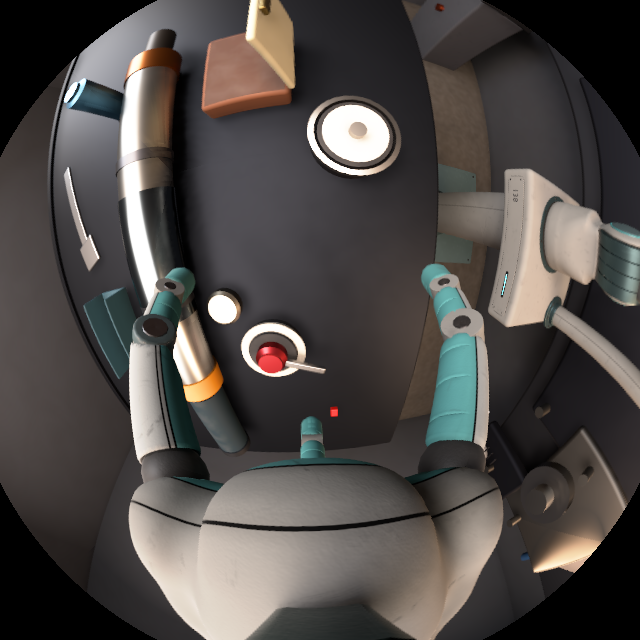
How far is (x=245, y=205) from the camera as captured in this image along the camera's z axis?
1.017 ft

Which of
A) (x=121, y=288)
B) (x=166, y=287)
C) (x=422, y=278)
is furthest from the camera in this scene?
(x=121, y=288)

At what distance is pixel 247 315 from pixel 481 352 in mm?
395

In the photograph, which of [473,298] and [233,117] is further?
[473,298]

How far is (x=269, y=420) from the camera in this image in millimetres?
564

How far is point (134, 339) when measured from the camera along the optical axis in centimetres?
6.8

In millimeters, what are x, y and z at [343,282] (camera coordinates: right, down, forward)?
(42, -68, 385)

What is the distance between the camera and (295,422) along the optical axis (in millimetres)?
572

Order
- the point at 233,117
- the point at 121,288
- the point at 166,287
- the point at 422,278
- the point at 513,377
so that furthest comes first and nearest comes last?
1. the point at 513,377
2. the point at 121,288
3. the point at 233,117
4. the point at 422,278
5. the point at 166,287

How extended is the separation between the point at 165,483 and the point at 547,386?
107.0 cm

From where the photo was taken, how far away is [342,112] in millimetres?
201

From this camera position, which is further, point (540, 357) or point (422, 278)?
point (540, 357)

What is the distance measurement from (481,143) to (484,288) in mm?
1028

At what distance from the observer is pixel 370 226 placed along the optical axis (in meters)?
0.34

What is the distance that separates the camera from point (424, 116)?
0.23 metres

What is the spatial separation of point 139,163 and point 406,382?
28.04 inches

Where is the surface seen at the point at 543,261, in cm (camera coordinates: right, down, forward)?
(45.8, -12.0, 26.0)

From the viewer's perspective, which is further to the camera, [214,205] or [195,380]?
[195,380]

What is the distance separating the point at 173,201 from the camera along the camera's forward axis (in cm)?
25.1

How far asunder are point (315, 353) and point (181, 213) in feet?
1.27

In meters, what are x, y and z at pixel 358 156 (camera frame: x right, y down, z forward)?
(0.053, -0.225, 0.236)

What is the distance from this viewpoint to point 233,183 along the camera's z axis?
0.29 meters

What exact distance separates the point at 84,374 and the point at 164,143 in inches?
90.58
